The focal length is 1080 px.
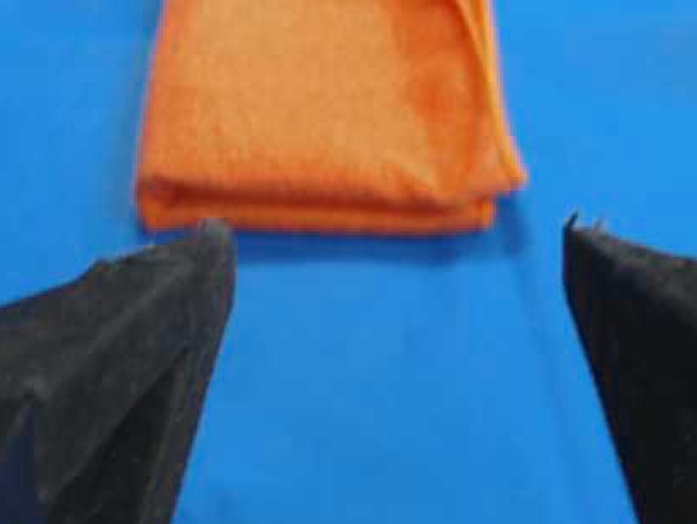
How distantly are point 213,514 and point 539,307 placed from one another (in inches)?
5.37

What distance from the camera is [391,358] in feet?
1.208

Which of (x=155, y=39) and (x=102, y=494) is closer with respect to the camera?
(x=102, y=494)

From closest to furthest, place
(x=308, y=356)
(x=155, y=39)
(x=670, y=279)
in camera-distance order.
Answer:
(x=670, y=279)
(x=308, y=356)
(x=155, y=39)

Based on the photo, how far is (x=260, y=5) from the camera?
0.461 metres

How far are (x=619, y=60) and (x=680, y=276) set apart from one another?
382 millimetres

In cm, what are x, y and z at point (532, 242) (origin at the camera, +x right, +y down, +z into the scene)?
(6.9, -0.7, 40.6)

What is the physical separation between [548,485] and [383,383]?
6.2cm

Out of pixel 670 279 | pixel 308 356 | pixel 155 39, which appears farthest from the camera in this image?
pixel 155 39

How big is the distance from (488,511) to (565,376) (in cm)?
5.8

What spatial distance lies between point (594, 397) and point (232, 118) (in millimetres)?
169

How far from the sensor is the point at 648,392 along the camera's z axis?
5.14 inches

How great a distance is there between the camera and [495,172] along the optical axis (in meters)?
0.403

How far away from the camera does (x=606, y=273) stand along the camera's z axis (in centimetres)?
13.6

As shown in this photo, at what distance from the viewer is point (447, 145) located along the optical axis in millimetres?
419

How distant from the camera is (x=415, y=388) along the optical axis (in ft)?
1.183

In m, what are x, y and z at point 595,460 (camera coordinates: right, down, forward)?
(0.079, 0.063, 0.346)

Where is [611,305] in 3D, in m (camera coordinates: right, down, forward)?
(0.033, 0.005, 0.135)

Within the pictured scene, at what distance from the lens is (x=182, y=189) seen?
40.2 centimetres

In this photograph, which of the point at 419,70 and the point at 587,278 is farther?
the point at 419,70

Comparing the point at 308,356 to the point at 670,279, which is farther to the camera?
the point at 308,356

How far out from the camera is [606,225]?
0.413 m

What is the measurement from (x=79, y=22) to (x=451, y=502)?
0.907ft
